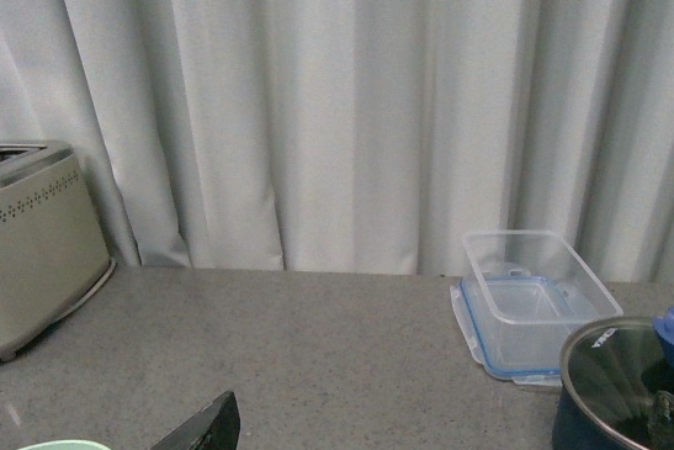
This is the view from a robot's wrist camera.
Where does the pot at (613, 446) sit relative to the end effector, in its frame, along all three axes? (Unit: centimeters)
right by 14.2 cm / down by 19.0 cm / forward by 16.2 cm
